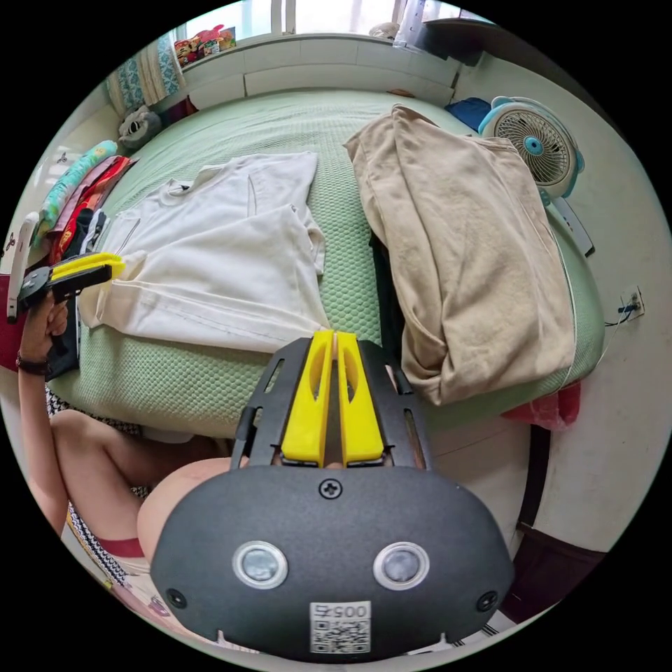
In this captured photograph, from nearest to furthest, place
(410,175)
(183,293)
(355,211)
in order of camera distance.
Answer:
(410,175)
(183,293)
(355,211)

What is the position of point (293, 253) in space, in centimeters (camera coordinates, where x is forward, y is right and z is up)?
(19.8, -5.0, 9.3)

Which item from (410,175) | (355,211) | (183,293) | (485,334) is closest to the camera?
(485,334)

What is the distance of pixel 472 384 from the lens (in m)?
0.11

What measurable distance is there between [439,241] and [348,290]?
0.346 ft

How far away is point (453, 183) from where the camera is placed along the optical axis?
0.436ft

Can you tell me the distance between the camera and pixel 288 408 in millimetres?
72

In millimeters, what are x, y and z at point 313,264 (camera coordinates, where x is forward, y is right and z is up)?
(202, -28, 82)

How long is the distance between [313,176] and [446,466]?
3.208 ft

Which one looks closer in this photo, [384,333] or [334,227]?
[384,333]

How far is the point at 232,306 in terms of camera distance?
185 millimetres

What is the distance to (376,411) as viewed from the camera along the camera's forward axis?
73mm

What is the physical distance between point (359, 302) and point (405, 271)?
0.260 ft

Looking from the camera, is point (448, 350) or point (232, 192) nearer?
point (448, 350)

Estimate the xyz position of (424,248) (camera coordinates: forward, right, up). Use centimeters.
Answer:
(12.8, 6.3, 6.8)

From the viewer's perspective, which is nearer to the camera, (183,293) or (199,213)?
(183,293)

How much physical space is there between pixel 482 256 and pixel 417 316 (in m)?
0.08

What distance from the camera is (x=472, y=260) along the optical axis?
0.12 meters

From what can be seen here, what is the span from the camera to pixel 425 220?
0.13 meters

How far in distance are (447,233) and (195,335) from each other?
0.836 feet

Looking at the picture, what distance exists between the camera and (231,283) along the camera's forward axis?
0.19 metres

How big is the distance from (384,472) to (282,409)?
4.4cm

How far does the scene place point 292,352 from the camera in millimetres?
99
